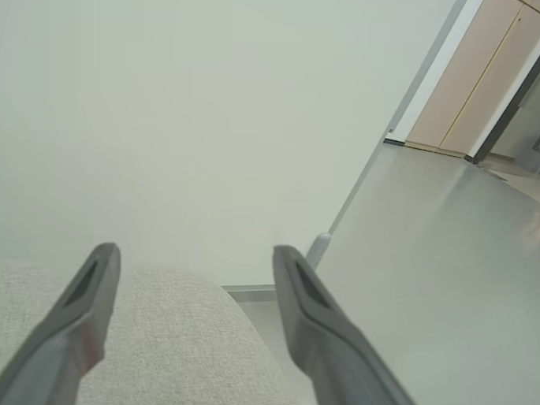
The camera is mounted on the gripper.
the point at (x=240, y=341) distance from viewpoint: 0.38 m
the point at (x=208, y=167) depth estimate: 0.71 m
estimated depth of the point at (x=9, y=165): 0.52 m
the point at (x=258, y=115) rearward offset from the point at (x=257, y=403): 0.40 m
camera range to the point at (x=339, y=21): 0.71 m
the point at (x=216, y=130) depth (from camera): 0.68 m
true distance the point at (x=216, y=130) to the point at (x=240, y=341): 0.41 m
